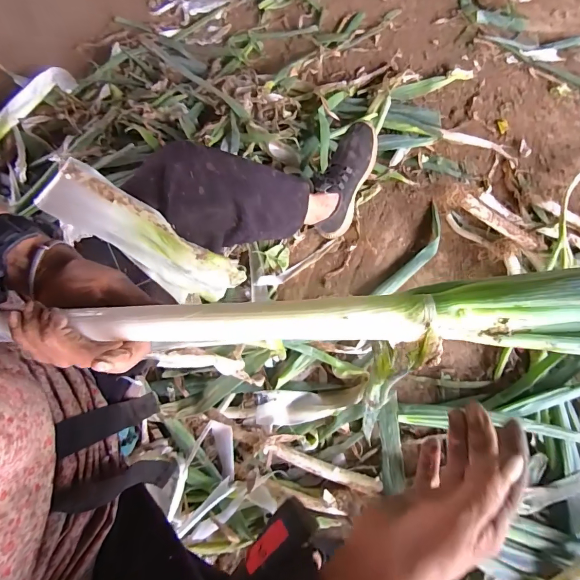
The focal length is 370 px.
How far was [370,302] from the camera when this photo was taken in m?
0.262

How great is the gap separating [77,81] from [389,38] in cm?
85.3

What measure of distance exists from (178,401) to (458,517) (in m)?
0.572

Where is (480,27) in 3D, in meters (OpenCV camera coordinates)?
(0.545, -0.749, 1.057)

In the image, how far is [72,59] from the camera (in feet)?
3.448

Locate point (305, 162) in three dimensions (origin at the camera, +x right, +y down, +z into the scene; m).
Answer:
(0.037, -0.300, 0.874)

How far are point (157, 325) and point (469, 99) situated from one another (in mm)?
1057

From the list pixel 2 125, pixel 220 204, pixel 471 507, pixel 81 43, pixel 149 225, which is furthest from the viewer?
pixel 81 43

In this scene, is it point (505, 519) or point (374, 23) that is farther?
point (374, 23)

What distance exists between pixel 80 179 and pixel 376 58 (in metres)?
0.927

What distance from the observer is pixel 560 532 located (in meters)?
0.633

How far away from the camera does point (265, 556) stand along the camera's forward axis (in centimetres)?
25.7

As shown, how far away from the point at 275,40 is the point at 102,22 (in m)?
0.506

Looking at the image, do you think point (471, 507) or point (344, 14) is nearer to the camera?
point (471, 507)

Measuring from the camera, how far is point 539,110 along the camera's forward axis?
0.980 m

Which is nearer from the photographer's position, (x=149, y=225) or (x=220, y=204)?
(x=149, y=225)

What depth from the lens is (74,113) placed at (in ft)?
3.055

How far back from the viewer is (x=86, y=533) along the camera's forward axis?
345 mm

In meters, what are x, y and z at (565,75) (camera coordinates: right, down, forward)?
(0.755, -0.589, 1.016)

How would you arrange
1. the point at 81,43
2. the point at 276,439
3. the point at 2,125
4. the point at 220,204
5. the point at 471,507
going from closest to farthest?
the point at 471,507 < the point at 220,204 < the point at 276,439 < the point at 2,125 < the point at 81,43

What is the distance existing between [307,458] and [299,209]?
1.517 ft

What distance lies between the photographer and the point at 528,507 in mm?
642

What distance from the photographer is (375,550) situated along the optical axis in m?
0.227
